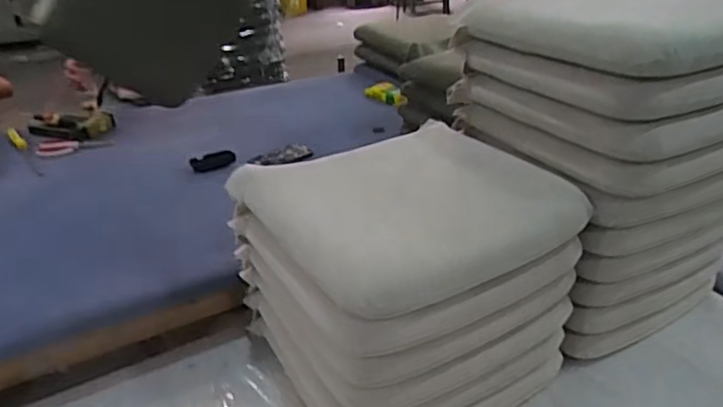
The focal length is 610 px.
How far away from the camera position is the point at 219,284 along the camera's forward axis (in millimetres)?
1209

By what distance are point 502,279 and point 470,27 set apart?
478 mm

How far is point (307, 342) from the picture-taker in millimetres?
935

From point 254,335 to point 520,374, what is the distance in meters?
0.52

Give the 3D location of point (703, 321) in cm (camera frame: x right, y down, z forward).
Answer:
(64.4, 22.3, 110.4)

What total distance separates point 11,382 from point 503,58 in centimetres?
106.1

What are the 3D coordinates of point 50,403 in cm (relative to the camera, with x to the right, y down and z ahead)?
(-54.7, 35.4, 112.2)

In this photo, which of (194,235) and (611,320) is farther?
(194,235)

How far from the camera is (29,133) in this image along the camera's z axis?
1.73 metres

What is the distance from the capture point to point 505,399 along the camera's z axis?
100.0 cm

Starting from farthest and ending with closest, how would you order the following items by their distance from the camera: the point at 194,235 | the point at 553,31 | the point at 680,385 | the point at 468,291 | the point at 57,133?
the point at 57,133 → the point at 194,235 → the point at 680,385 → the point at 553,31 → the point at 468,291

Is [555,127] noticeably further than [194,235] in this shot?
No

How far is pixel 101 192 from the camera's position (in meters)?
1.44

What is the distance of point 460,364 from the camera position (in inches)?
35.70

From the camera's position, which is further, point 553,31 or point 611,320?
point 611,320

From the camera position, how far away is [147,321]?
3.953 ft

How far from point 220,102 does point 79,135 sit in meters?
0.40

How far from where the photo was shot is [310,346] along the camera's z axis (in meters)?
0.93

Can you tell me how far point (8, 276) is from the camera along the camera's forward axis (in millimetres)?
1159

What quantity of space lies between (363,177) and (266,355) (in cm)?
41.8

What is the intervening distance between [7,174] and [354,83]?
3.357 feet

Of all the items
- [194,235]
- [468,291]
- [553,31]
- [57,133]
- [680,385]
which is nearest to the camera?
[468,291]

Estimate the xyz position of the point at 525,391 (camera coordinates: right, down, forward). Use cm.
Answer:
(28.3, 32.5, 103.1)
